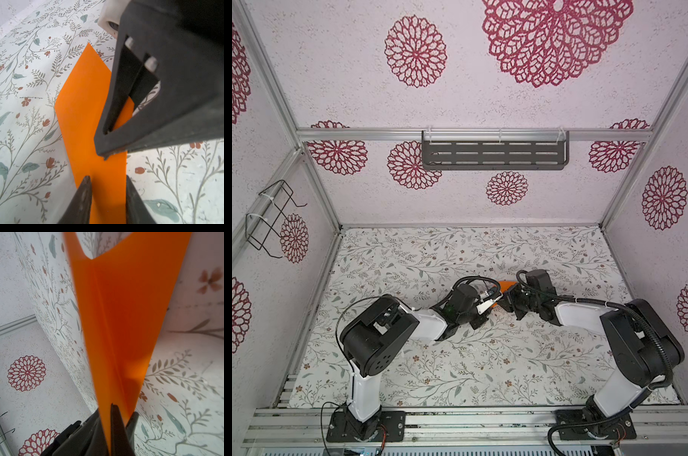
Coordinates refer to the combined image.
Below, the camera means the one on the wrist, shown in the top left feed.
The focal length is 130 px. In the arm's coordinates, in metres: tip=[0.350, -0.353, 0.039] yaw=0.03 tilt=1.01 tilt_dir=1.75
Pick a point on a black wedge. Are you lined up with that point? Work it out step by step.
Black wedge: pixel (103, 155)
Spot straight below the gripper: (106, 183)
Error right in the image ~ 0.003 m
Error up in the image ~ 0.015 m
Image right, in the arm's axes = (cos(yaw), sin(yaw)) = (cos(0.03), sin(0.03)) = (1.000, 0.030)
Image up, in the arm's axes = (-sin(yaw), cos(yaw)) = (-0.030, 1.000)
Move = error right * image right + error up * image up = 0.003 * (1.000, 0.030) + 0.015 * (-0.030, 1.000) = (0.003, 0.015) m
Goal = tip + move = (0.350, -0.353) + (0.003, 0.015) = (0.353, -0.338) m
Distance to move = sqrt(0.003**2 + 0.015**2) = 0.015 m
Lined up (within 0.02 m)? 0.015 < 0.02, so yes
